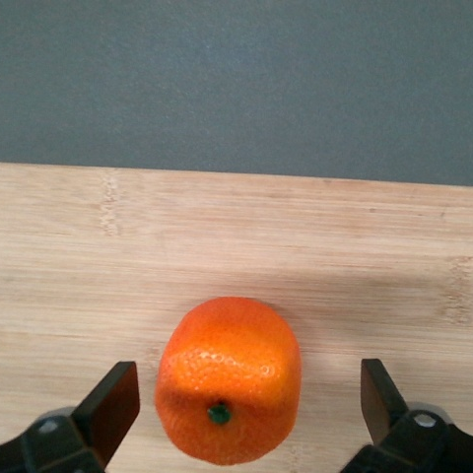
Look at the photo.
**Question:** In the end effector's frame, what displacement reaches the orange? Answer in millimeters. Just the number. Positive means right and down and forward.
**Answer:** (-7, -14, -19)

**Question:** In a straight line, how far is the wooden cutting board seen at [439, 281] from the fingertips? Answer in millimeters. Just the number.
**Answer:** 108

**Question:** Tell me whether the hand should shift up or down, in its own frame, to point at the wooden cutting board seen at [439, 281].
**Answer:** up

